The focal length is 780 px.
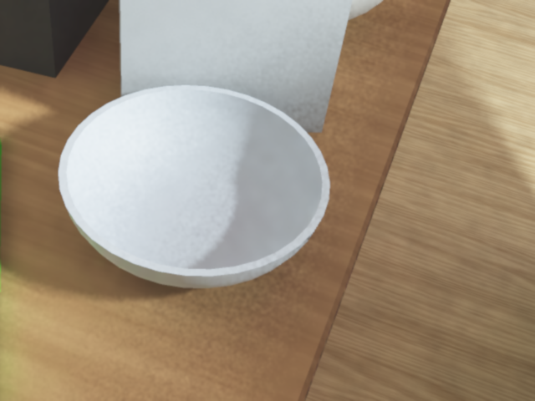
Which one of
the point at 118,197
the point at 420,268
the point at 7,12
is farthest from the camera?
the point at 420,268

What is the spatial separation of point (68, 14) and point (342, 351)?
2.501 ft

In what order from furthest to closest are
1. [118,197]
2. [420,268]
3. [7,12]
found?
[420,268] → [7,12] → [118,197]

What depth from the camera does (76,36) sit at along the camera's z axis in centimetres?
39.7

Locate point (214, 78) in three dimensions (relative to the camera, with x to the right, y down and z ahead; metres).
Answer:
(-0.023, -0.054, 0.345)

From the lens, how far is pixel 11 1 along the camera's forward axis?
0.356m

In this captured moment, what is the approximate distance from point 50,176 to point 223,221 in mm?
78

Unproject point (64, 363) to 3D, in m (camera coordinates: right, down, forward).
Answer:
(-0.072, 0.058, 0.276)

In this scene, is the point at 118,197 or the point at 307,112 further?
the point at 307,112

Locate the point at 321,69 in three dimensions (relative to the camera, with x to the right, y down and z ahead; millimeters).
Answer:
(24, -59, 350)

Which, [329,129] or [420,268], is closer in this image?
[329,129]

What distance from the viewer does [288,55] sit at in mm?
342

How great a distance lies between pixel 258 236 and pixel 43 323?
0.092 meters

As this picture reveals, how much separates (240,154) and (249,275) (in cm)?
8.2

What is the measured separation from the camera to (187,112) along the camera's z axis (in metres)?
0.345

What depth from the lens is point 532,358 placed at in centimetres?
108.5

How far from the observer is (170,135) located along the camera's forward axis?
346 mm

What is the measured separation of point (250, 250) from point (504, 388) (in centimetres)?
83.2

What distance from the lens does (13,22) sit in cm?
36.4

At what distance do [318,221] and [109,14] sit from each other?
20.0 centimetres

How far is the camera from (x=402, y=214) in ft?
4.096

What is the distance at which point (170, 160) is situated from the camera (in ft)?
1.129
